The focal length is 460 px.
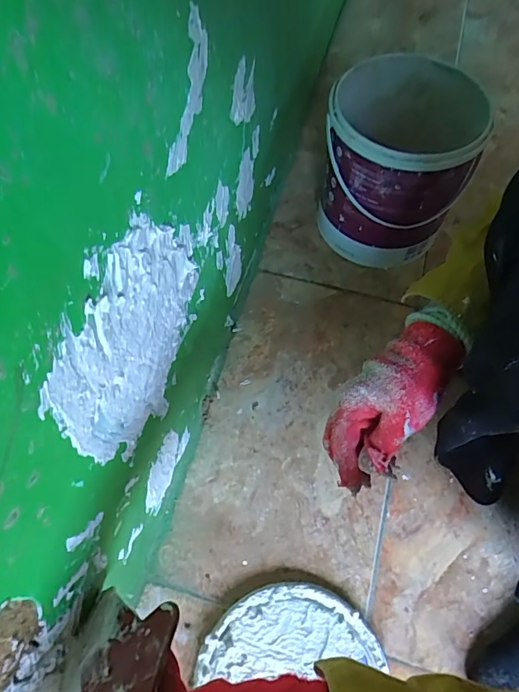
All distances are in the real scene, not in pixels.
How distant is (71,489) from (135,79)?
0.819 ft

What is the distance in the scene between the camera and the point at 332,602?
446mm

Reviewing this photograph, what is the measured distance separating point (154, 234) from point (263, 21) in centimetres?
32.9

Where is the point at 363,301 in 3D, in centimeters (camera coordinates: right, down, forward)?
(14.2, -6.0, 62.0)

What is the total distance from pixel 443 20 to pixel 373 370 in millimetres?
929

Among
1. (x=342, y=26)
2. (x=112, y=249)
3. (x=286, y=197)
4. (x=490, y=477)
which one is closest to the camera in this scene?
(x=112, y=249)

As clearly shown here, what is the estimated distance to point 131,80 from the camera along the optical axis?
0.823ft

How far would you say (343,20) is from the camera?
3.085 ft

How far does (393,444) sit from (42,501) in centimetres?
24.8

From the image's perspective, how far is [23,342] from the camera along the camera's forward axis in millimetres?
219

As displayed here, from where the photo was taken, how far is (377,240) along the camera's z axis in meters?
0.587

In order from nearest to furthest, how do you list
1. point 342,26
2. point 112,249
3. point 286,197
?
point 112,249, point 286,197, point 342,26

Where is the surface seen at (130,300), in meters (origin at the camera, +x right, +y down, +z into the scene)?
(-0.088, -0.031, 0.313)

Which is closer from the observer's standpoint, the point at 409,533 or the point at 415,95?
the point at 409,533

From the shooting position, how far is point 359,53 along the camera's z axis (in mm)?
925

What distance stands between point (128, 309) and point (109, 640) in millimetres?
226

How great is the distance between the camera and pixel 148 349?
354 mm

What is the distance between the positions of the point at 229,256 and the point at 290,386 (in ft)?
0.570

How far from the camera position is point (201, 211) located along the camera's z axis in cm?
41.2

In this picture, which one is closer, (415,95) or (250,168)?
(250,168)

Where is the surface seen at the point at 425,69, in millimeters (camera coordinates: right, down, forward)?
(209, -348, 570)

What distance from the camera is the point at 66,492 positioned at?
29.1 centimetres
